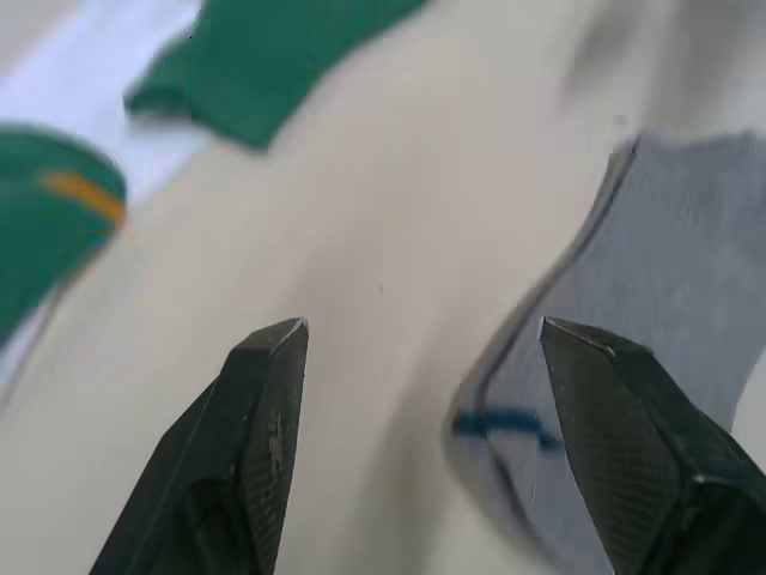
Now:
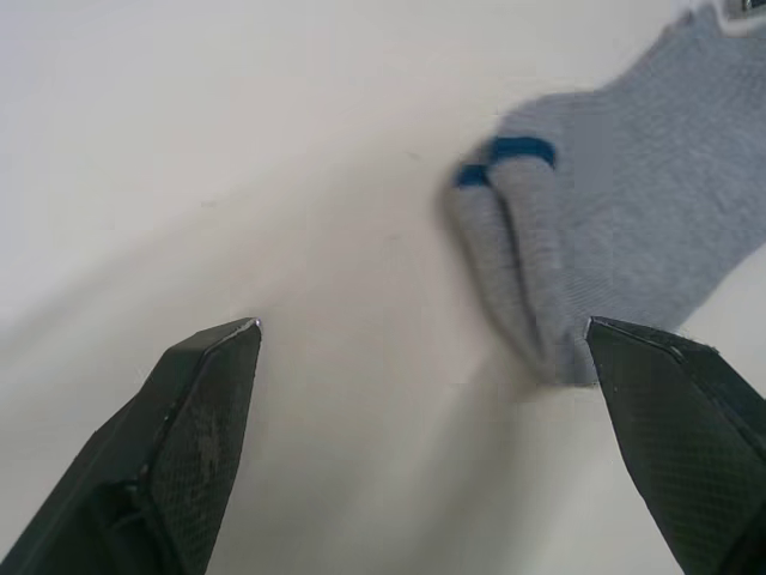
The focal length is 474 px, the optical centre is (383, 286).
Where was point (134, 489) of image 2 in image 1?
on the gripper
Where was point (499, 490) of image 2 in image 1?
hidden
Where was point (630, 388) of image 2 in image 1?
on the gripper
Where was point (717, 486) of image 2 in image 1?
on the gripper
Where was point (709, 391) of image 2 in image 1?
on the gripper
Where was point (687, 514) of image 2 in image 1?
on the gripper
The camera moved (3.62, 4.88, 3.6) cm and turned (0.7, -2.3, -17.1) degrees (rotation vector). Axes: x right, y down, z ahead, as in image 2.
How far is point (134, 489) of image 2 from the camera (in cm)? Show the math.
Same point in image 1: it moves with the camera, so can't triangulate
Depth by eye ≈ 5.5 cm
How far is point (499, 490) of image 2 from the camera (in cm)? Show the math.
Same point in image 1: hidden, so can't triangulate
Depth by eye ≈ 12.1 cm
